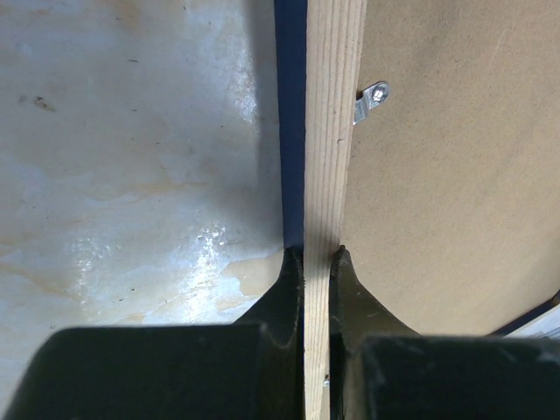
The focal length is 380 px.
what is distance between the point at (285,185) and the point at (30,311)
(in centimetres)
=> 9.0cm
Hey, which is nearer the camera, the point at (255,58) or the point at (125,244)?
=> the point at (255,58)
What distance is the point at (323,260) from the camera at (centimetres)?
=> 13.3cm
Nearer to camera: the point at (72,228), or the point at (345,31)?
=> the point at (345,31)
Report the depth value at the point at (285,185). (in centimetres)
=> 13.2cm
The point at (30,311) is how far from the camera (centimetres)?
=> 12.7cm
Estimate the distance that separates the point at (125,244) and the point at (345,31). (in centimetres)
=> 9.1cm
Please compute the straight-line distance between the point at (255,58) and the point at (72,228). (in centimetres)
=> 7.1cm
